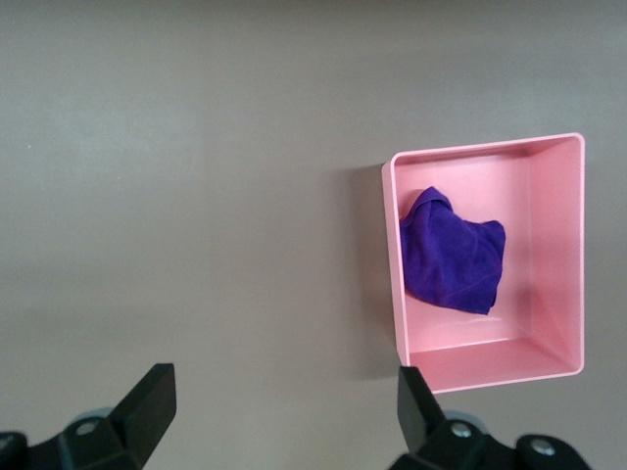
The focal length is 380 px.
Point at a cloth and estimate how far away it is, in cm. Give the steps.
Pixel: (452, 254)
Endpoints: (439, 306), (457, 215)
Size in pixels = √((457 - 439)² + (306 - 215)²) = 93 px
Actual size ≈ 13.9 cm
Distance = focal length · actual size / size in pixels = 380 · 13.9 / 93 = 56.8 cm
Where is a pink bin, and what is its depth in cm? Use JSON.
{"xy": [521, 183], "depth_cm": 57.0}
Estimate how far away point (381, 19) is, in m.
0.528
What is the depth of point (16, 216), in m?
0.550
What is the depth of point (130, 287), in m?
0.573
